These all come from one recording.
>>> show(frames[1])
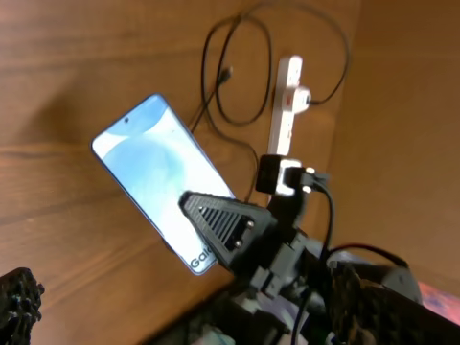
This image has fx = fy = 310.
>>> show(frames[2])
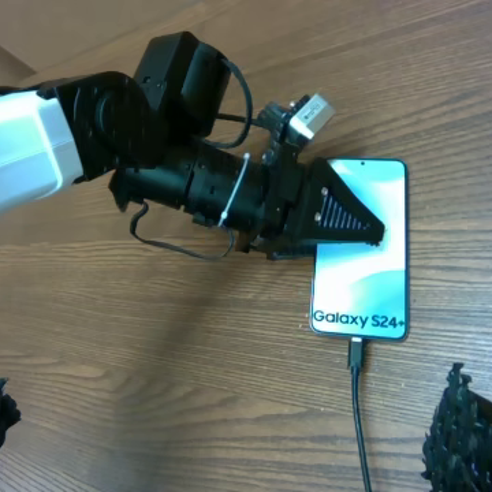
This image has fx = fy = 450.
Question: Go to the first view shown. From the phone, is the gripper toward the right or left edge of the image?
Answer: Right.

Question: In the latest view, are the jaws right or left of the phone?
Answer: Left.

